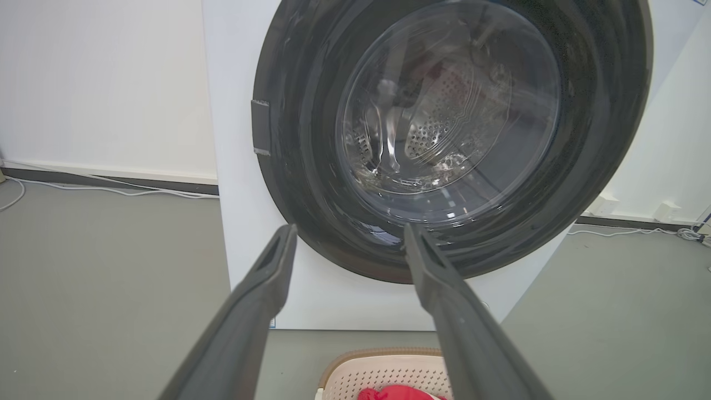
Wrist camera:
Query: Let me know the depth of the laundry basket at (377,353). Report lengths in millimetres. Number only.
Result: 467
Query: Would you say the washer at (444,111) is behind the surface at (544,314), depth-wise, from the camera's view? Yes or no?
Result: no
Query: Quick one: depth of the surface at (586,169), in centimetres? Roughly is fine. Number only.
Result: 40
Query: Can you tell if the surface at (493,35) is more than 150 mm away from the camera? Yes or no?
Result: yes
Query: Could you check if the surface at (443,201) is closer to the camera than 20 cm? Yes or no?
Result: no
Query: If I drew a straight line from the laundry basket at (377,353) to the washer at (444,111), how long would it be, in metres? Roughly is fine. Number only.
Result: 0.41
